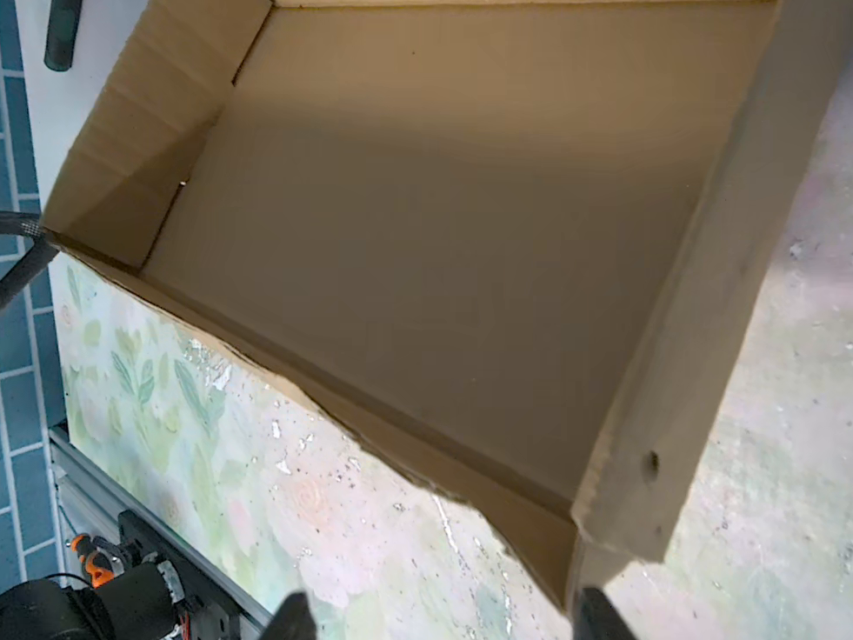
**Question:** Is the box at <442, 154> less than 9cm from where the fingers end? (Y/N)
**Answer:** N.

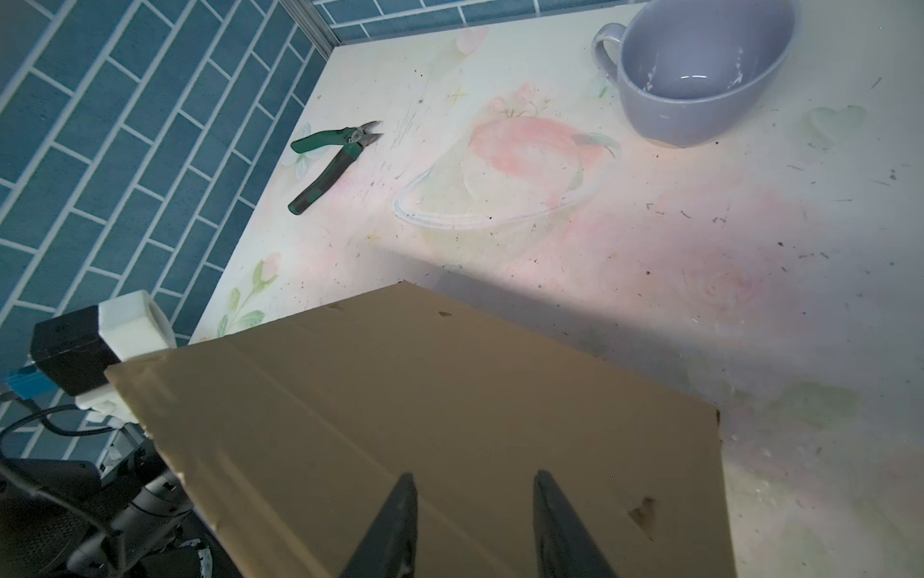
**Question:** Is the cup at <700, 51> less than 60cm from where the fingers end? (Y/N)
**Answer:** Y.

